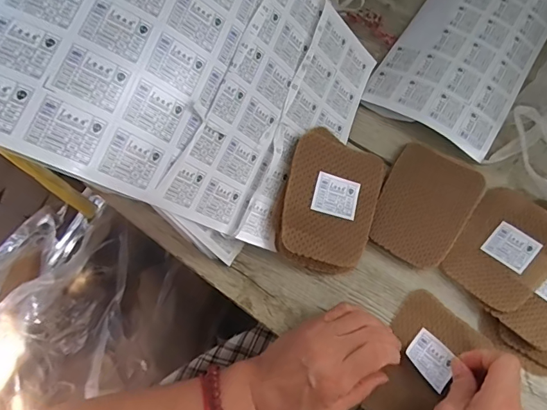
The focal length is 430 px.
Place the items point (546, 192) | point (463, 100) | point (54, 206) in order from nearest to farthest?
point (546, 192) < point (463, 100) < point (54, 206)

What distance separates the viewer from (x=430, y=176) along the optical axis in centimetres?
44.8

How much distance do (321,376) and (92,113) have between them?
0.26 meters

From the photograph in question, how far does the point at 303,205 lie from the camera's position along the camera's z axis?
0.42m

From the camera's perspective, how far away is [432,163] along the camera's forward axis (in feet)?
1.48

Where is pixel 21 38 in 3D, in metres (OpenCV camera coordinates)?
(-0.161, -0.108, 0.303)

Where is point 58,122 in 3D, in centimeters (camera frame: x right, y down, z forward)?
(-13.9, -5.4, 30.2)

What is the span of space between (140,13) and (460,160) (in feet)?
1.13

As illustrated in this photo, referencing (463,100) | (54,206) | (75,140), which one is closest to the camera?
(75,140)

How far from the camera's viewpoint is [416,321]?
0.40m

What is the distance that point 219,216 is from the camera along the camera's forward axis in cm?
40.0

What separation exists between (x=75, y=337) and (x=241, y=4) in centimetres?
44.3

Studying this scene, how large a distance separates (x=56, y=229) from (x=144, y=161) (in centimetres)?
51.1

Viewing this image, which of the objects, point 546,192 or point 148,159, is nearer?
point 148,159

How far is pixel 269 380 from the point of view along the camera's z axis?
1.201 ft

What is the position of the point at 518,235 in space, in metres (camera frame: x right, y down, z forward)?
(0.252, 0.031, 0.414)

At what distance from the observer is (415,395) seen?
375mm

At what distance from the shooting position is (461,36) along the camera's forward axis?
507mm

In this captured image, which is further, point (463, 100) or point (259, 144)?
point (463, 100)

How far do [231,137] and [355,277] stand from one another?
0.600 ft

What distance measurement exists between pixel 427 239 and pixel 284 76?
0.21 m

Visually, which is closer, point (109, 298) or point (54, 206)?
point (109, 298)

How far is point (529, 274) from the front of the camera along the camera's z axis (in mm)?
393
